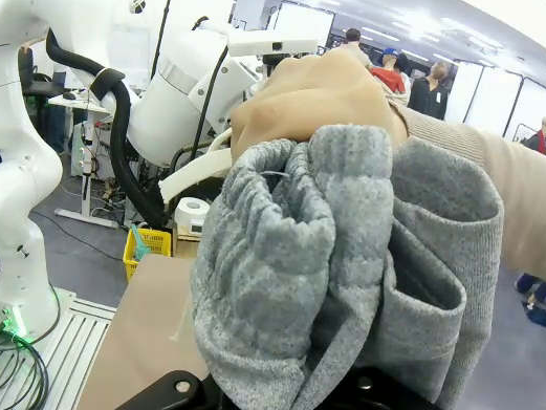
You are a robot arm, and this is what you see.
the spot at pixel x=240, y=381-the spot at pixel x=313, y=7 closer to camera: the spot at pixel x=240, y=381
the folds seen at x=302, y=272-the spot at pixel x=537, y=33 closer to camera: the folds seen at x=302, y=272
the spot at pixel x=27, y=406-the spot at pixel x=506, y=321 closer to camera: the spot at pixel x=27, y=406
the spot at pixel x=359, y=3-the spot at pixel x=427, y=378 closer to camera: the spot at pixel x=427, y=378
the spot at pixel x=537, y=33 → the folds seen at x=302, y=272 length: 4.9 metres
